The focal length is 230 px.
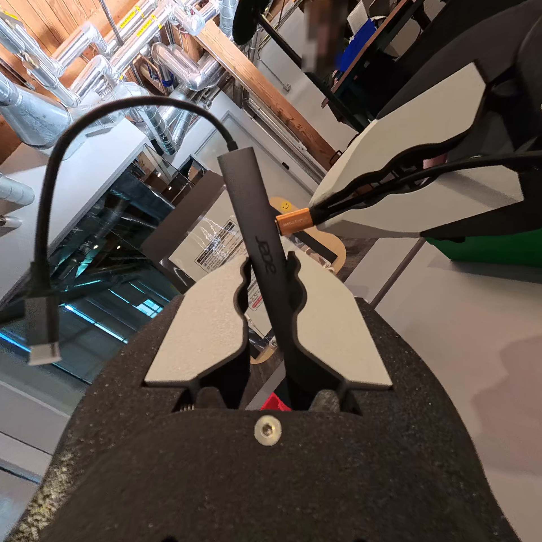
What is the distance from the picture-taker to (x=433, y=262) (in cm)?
46.6

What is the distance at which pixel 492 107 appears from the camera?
107mm

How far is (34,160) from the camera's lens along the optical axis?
2.24m

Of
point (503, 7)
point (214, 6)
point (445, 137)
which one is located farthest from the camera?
point (214, 6)

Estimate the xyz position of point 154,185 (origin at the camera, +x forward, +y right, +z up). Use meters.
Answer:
(4.829, -2.473, 1.813)

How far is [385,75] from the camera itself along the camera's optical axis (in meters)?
2.35

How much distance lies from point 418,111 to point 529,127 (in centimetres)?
4.5

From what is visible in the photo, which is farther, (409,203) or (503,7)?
(503,7)

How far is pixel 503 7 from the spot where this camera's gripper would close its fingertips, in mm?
1698

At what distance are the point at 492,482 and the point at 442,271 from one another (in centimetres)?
31.7

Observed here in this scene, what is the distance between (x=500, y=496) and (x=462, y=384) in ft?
0.36

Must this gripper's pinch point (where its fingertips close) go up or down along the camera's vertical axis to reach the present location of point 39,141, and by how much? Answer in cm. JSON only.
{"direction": "up", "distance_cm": 111.1}

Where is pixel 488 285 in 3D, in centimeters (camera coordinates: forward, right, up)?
(35.0, 33.5, -2.2)

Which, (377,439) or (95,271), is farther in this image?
(95,271)

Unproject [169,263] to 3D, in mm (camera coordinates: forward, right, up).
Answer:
(518, -231, 16)

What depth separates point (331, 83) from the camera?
245.3 centimetres

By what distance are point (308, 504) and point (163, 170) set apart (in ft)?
13.00

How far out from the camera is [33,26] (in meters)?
1.96

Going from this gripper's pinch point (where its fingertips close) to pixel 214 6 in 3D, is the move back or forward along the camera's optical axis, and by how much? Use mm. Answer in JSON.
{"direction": "forward", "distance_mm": 2091}

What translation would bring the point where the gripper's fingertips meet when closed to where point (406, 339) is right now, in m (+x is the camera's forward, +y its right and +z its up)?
(0.257, 0.240, -0.129)

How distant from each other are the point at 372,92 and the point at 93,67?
2.58 meters

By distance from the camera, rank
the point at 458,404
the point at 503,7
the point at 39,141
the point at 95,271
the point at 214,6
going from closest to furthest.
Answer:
1. the point at 458,404
2. the point at 503,7
3. the point at 39,141
4. the point at 214,6
5. the point at 95,271

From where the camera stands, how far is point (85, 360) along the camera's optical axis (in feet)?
12.53

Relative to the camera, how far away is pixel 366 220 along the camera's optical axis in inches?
4.86

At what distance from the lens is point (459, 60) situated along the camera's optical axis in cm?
10.1

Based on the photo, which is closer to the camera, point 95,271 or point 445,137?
point 445,137
